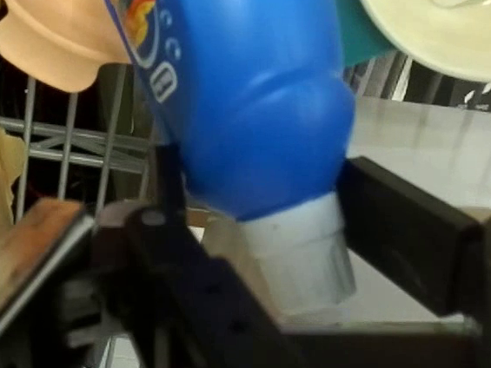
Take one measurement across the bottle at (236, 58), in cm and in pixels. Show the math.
True span ≈ 5.1 cm
Endpoints: (146, 96), (336, 16)
Span in the image = √((336 − 146)² + (96 − 16)²) = 206 px
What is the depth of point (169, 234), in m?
0.12
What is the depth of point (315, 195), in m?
0.15
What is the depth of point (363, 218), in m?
0.16
